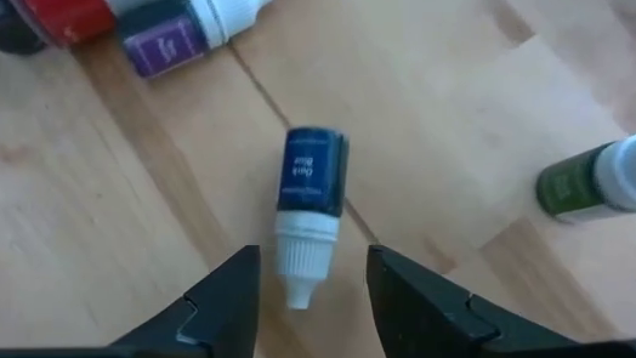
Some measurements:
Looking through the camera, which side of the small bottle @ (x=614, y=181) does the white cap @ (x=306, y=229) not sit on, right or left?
Right.
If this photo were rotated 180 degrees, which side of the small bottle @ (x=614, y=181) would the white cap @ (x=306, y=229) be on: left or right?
Right.
